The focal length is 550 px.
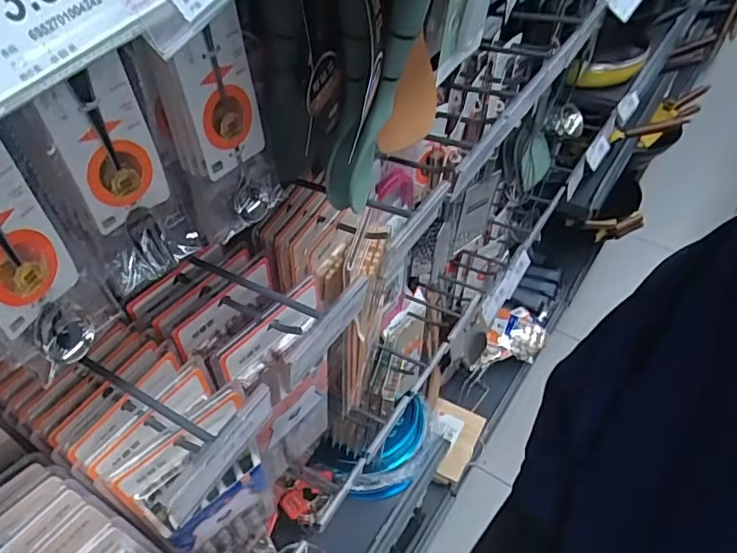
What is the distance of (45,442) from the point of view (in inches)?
16.03

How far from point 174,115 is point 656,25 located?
1671 millimetres

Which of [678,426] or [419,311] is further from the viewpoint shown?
[419,311]

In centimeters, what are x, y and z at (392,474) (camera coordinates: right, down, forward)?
(5.1, 44.1, 119.6)

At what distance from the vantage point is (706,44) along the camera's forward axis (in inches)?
88.81

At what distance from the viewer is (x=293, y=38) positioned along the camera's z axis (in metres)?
0.403

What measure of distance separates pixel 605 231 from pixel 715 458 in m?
1.886

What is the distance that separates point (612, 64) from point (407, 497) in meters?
1.237

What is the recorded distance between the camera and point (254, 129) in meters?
0.426

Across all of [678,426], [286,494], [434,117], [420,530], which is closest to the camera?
[678,426]

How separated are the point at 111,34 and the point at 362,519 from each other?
1150mm

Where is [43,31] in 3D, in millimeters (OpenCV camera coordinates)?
(-88, -66, 146)

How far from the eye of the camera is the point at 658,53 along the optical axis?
1.710 meters

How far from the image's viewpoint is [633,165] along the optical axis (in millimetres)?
2400

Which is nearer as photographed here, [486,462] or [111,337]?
[111,337]

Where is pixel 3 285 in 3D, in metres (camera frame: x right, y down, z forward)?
(-0.201, 0.005, 0.287)

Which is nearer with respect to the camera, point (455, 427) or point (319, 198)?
point (319, 198)

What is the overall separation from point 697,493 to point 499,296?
0.708 meters

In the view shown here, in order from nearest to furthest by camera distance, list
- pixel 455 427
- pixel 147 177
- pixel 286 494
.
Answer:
1. pixel 147 177
2. pixel 286 494
3. pixel 455 427

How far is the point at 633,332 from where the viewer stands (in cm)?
32.9

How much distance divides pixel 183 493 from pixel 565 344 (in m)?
1.786

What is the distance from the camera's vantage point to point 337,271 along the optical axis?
57.1cm

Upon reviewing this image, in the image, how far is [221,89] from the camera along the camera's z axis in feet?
1.261
